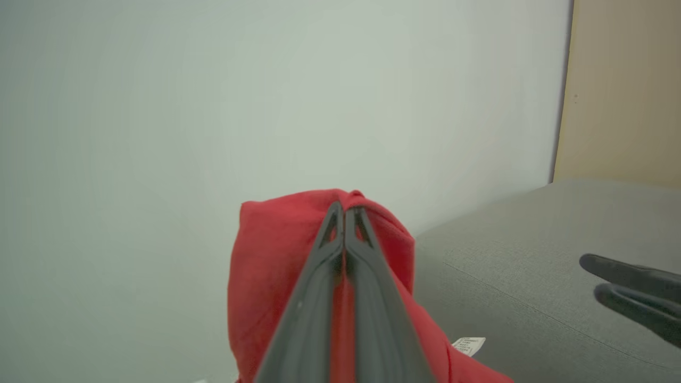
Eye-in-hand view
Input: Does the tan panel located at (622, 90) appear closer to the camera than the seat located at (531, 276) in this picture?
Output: no
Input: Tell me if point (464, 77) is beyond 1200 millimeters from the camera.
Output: no
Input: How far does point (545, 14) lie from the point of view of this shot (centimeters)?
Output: The depth is 98.5 centimeters.
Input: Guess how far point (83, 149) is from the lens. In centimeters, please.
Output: 38.1 centimeters, roughly.
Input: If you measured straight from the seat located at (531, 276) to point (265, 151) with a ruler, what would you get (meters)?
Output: ~0.574 meters
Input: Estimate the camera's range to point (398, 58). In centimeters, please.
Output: Looks like 66.8 centimeters.
